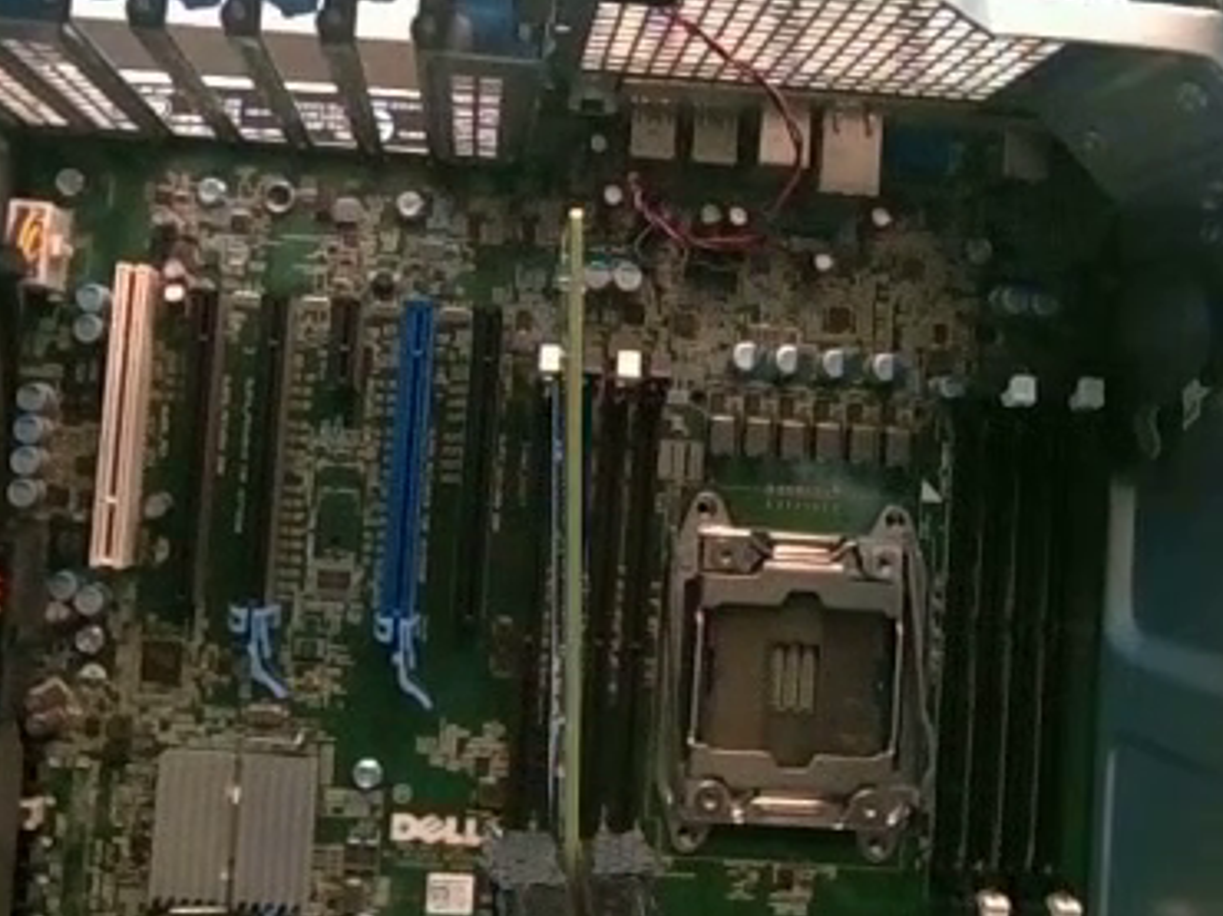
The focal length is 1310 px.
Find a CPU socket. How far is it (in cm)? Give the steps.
Location: (794, 709)
Edge pixels: (788, 827), (804, 533)
Size in pixels = √((804 − 788)² + (827 − 533)²) = 294 px
Actual size ≈ 8.4 cm
Depth = focal length × actual size ÷ size in pixels = 1310 × 8.4 ÷ 294 = 37.4 cm
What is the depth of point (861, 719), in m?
0.379
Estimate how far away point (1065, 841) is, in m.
0.378
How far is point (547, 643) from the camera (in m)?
0.378
